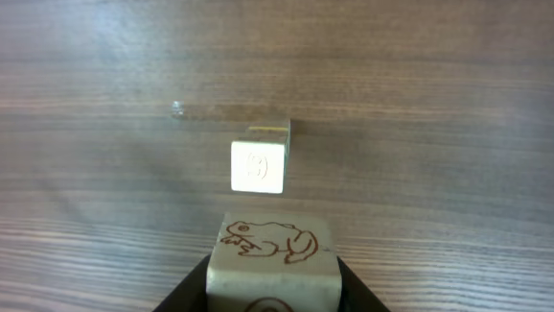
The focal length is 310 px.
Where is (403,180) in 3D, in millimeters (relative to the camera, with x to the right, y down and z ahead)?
(120, 24, 297)

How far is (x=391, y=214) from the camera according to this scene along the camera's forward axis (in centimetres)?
30.7

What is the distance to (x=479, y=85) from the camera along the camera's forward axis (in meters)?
0.270

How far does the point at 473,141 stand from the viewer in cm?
28.3

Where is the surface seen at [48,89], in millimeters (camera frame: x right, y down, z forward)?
(-225, -65, 300)

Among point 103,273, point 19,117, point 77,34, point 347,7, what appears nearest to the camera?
point 347,7

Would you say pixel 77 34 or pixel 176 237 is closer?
pixel 77 34

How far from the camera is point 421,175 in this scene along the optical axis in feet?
0.966

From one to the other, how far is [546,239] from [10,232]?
0.566 metres

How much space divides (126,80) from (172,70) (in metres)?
0.047

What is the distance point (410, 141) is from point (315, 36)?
0.129 m

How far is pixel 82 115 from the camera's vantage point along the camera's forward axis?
304 mm

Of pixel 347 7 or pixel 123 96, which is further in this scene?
pixel 123 96

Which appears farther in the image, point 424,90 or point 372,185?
point 372,185

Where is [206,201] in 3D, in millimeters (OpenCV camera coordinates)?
(-72, 46, 318)

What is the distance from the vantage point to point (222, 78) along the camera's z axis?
0.285 m

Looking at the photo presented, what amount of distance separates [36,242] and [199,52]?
28.7 cm

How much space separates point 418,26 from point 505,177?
161 millimetres

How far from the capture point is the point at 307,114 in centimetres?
28.8

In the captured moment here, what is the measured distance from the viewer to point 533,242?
30.2 cm

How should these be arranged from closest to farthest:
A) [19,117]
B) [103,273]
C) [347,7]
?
[347,7]
[19,117]
[103,273]

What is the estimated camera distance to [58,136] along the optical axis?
1.025 feet

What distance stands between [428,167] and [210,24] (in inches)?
9.40
